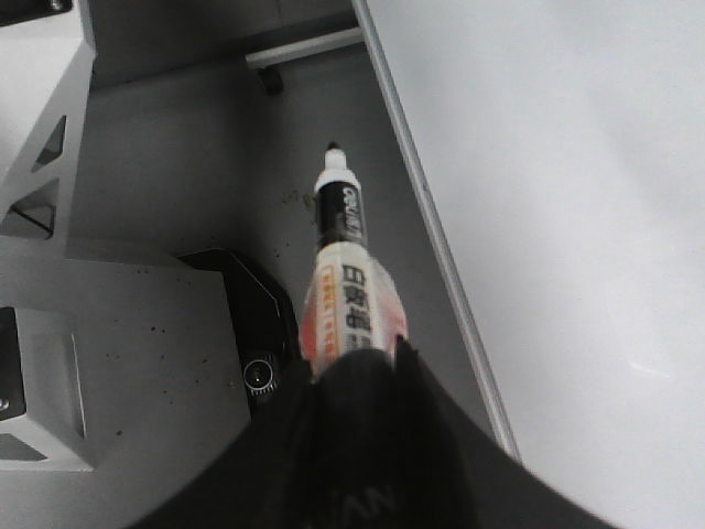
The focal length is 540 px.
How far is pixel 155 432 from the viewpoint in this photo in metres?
0.64

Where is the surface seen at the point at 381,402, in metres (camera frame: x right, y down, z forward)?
(0.005, 0.026, 0.092)

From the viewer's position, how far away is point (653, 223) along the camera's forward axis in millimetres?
309

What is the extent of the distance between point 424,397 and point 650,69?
29.1 cm

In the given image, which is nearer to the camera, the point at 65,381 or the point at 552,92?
the point at 552,92

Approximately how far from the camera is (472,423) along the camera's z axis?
8.3 centimetres

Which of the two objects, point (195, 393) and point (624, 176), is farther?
point (195, 393)

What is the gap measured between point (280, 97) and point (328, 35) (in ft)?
0.58

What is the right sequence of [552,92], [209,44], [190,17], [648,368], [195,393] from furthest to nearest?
[209,44] > [190,17] > [195,393] > [552,92] > [648,368]

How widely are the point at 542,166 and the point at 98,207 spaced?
3.517 feet

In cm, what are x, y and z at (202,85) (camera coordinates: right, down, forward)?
(-34.4, -38.9, 127.5)

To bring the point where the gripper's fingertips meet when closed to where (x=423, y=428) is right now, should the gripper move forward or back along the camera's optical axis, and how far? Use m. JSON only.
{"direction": "back", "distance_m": 0.032}

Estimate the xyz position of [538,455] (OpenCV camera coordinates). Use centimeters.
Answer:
(13.6, 14.6, 39.3)

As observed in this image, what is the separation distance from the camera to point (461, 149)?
0.43 meters

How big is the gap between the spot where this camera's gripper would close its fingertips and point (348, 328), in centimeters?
1.9

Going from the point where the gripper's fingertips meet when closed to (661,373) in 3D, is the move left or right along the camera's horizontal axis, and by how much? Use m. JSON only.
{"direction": "right", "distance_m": 0.175}

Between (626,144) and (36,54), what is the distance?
1.505 feet

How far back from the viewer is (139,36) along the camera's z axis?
3.797 ft

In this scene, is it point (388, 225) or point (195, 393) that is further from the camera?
point (388, 225)

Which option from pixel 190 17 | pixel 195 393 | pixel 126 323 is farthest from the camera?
pixel 190 17

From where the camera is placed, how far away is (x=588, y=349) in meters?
0.35

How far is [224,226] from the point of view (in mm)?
1187

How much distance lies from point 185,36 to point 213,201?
35.7cm

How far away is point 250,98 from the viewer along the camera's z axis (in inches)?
49.90

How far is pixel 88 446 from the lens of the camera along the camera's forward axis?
0.52 metres

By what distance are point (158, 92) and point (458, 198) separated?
3.421ft

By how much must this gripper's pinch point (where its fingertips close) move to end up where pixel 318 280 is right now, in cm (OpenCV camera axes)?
(-1.1, -2.4, 2.9)
